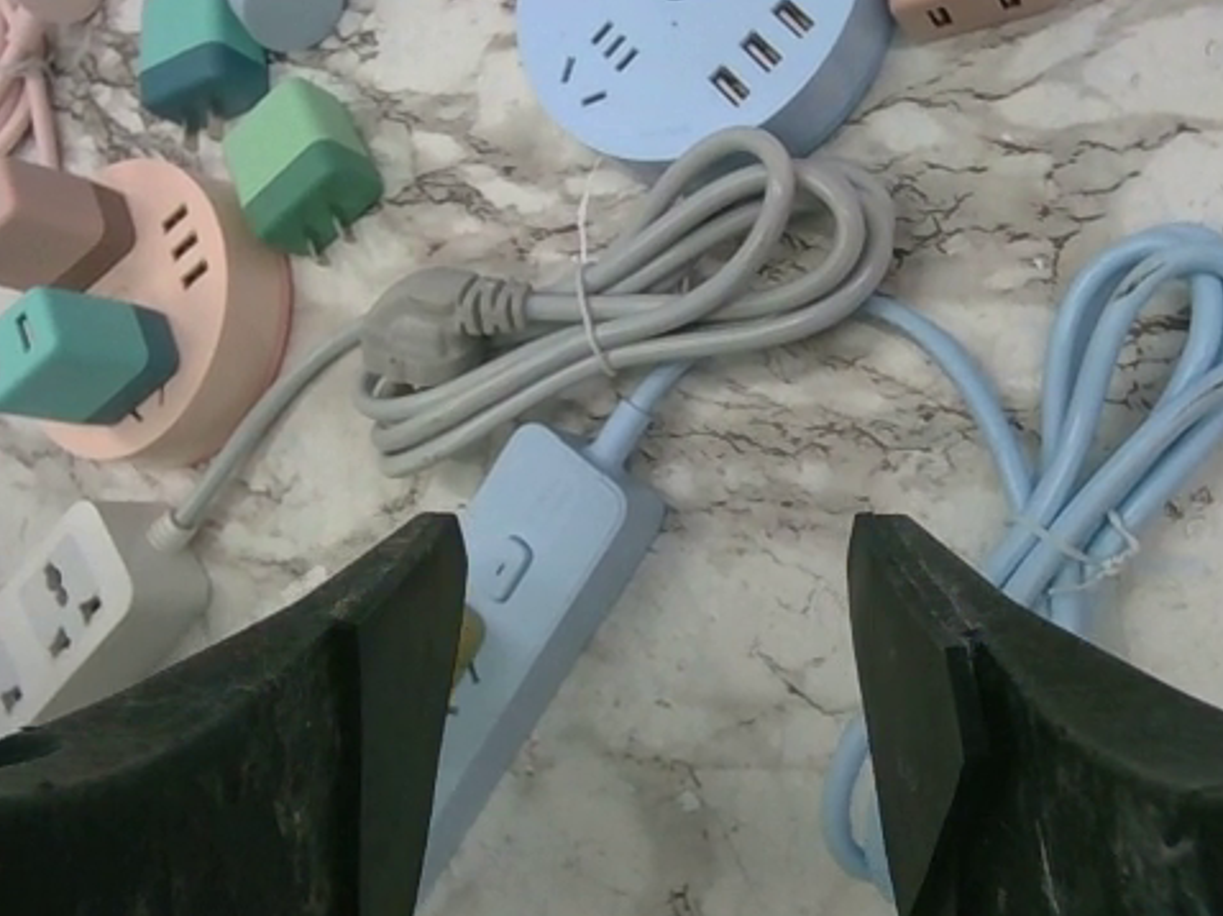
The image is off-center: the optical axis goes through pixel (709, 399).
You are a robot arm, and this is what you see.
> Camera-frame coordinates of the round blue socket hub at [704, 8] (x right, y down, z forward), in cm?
(-0.1, -10.6, 30.2)
